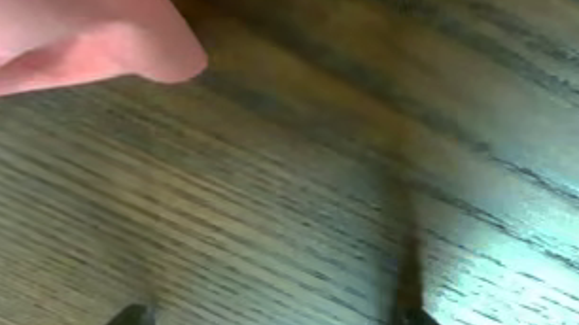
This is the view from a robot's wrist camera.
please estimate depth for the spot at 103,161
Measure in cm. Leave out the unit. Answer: 9.0
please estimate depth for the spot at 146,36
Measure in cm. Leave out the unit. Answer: 7.2
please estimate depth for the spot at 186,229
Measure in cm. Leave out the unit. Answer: 9.4
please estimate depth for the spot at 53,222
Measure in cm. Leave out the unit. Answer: 9.6
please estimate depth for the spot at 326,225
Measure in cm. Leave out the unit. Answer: 9.2
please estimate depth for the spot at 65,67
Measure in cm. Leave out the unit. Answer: 7.6
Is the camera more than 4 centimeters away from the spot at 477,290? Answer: yes
